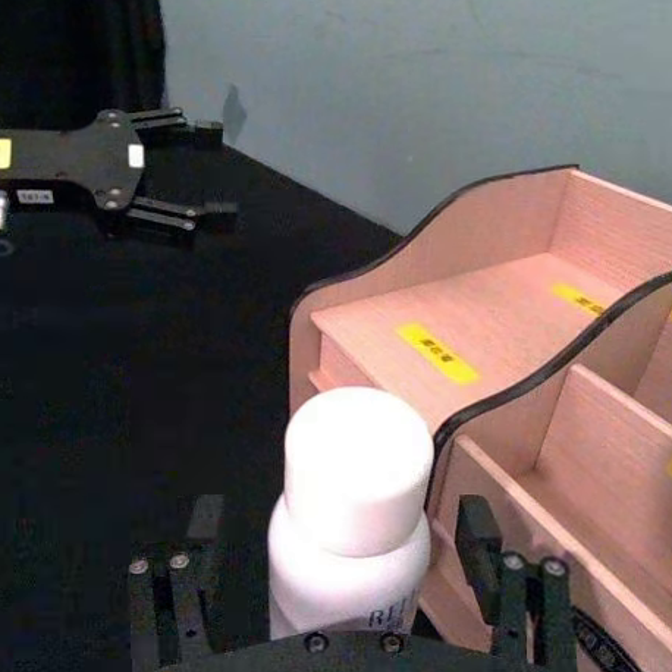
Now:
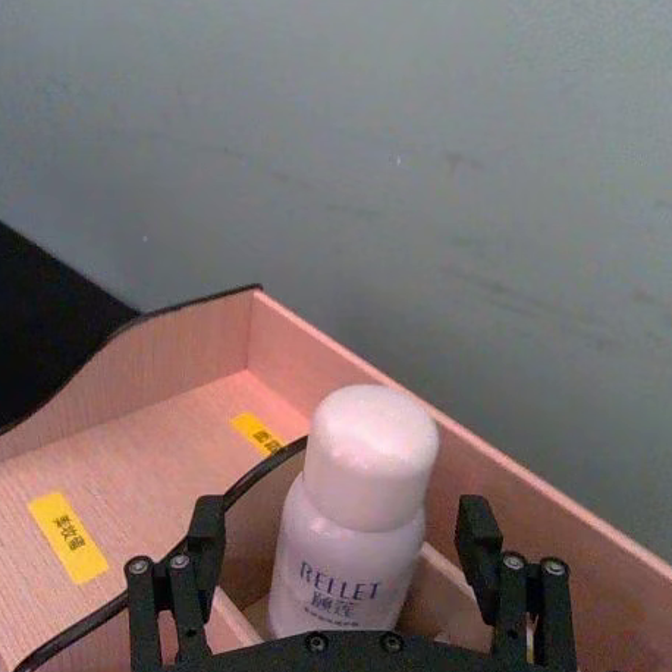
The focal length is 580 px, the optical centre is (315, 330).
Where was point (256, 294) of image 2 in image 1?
[573, 172]
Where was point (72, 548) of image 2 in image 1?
[444, 360]
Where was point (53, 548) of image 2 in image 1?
[427, 359]
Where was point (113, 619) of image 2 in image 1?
[516, 400]
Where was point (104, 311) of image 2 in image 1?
[367, 227]
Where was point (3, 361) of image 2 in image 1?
[287, 263]
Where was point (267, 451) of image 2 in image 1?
[593, 313]
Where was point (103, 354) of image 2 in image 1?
[448, 211]
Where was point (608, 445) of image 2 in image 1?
out of view
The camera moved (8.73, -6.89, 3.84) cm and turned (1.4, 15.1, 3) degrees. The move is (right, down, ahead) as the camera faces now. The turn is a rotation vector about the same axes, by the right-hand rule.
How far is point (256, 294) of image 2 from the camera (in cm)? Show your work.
In image 1: (573, 172)
Lens distortion: small
With the camera's turn undone = (573, 172) rotated by (-1.4, -15.1, -3) degrees = (397, 190)
Parallax in x = 397 − 256 = 141 px
Pixels from centre = 397 − 315 = 82 px
Depth = (focal length × move right − pixels from centre × move ahead) ÷ parallax = (580 × 8.73 − 82 × 3.84) ÷ 141 = (5063.4 − 314.88) ÷ 141 = 4748.52 ÷ 141 = 33.7 cm
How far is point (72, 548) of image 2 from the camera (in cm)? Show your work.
In image 1: (444, 360)
Lens distortion: small
With the camera's turn undone = (444, 360) rotated by (-1.4, -15.1, -3) degrees = (291, 371)
Parallax in x = 291 − 72 = 219 px
Pixels from centre = 291 − 315 = -24 px
Depth = (focal length × move right − pixels from centre × move ahead) ÷ parallax = (580 × 8.73 − (-24) × 3.84) ÷ 219 = (5063.4 − (-92.16)) ÷ 219 = 5155.56 ÷ 219 = 23.5 cm
